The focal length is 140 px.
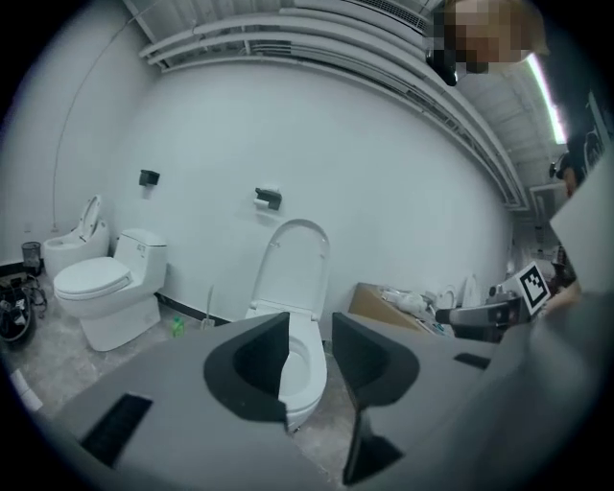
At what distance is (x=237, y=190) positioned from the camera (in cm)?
93.8

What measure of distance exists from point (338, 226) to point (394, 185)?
2.052 feet

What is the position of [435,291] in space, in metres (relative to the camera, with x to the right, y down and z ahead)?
(1.329, 0.493, 1.217)

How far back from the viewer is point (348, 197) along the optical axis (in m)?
1.03

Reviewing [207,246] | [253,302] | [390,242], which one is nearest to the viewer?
[253,302]

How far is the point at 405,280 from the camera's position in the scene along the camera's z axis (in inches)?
45.33

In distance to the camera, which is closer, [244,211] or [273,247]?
[273,247]

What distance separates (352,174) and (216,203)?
1037 millimetres

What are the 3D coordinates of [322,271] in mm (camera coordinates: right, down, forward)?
(74, 154, 809)

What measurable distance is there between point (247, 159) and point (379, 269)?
1.33 metres

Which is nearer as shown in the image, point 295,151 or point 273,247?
point 273,247

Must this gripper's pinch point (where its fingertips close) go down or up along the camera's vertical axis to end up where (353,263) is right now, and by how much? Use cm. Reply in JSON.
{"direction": "down", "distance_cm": 8.8}

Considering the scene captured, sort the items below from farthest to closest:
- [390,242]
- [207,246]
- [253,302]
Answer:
1. [390,242]
2. [207,246]
3. [253,302]

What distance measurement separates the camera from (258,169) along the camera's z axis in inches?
37.16

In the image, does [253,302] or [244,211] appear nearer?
[253,302]

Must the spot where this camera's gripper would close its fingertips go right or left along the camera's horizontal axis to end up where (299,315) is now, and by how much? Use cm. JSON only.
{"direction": "left", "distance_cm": 6.2}

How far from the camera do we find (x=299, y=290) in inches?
30.84

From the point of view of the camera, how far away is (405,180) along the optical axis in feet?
3.53

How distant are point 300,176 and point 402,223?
91.0cm

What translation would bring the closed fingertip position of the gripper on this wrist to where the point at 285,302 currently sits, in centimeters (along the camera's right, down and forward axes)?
(-14.2, 26.6, 65.0)

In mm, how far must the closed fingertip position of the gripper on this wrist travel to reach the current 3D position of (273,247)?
698

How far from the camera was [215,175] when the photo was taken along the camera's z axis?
0.91 m

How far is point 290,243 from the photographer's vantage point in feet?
2.62

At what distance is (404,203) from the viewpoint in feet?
3.56

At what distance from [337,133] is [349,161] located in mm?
263

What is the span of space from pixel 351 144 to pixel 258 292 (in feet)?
4.13

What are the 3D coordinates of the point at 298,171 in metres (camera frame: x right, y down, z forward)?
(-0.079, -0.532, 0.976)
